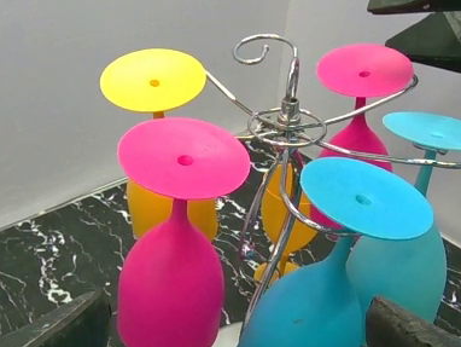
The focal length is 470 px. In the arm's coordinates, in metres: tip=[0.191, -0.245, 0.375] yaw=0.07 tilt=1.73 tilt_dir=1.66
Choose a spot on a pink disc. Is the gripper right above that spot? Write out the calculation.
Pink disc: pixel (181, 157)
Spot straight below the gripper: below the picture
Gap right in the picture ≈ -0.032 m
Gap up in the picture ≈ 0.141 m
Picture right, in the arm's axes = (cos(yaw), sin(yaw)) = (cos(0.07), sin(0.07)) = (0.998, 0.070)
Picture up, in the arm's axes = (-sin(yaw), cos(yaw)) = (-0.070, 0.998)
Move = gap right × picture right + gap up × picture up = -0.032 × (0.998, 0.070) + 0.141 × (-0.070, 0.998) = (-0.042, 0.138) m
Goal = tip + move = (0.191, -0.245) + (-0.042, 0.138) = (0.149, -0.107) m
Length of the move = √((-0.042)² + 0.138²) = 0.144 m
Lined up (within 0.02 m)? 0.144 ≥ 0.02, so no
